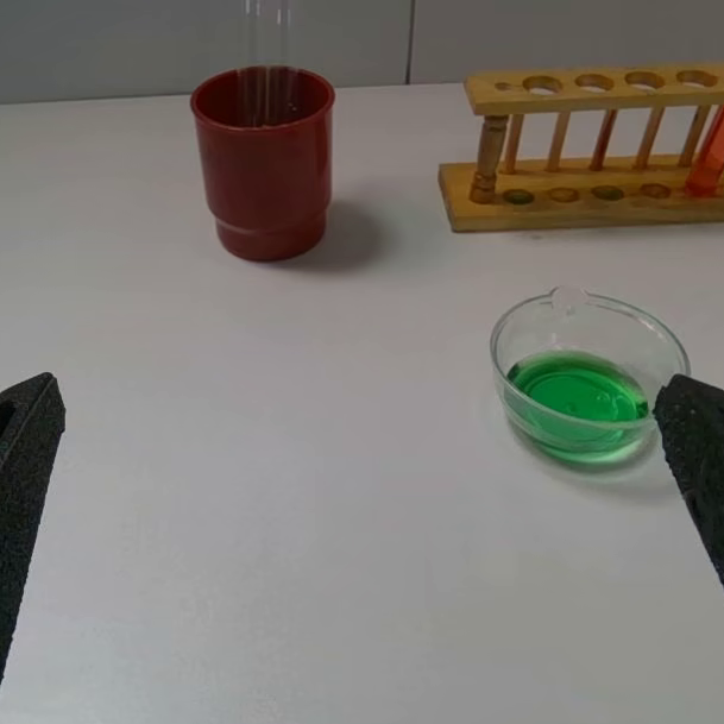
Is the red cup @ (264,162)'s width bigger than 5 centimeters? yep
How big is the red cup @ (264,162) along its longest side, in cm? about 12 centimeters
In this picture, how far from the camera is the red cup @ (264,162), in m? about 0.42 meters
